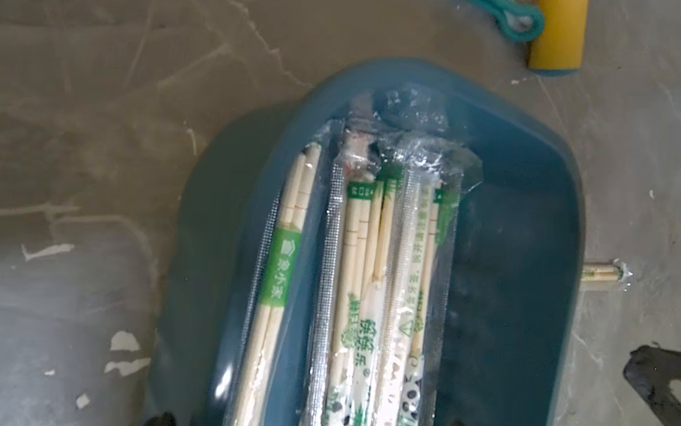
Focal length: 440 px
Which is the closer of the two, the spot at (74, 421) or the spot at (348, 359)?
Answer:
the spot at (74, 421)
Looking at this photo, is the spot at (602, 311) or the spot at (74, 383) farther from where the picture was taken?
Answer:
the spot at (602, 311)
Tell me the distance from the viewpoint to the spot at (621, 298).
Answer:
38.0 centimeters
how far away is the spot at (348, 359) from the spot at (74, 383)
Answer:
10.2 centimeters
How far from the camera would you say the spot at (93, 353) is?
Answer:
13.9 centimeters
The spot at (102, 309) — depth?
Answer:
13.8 centimeters
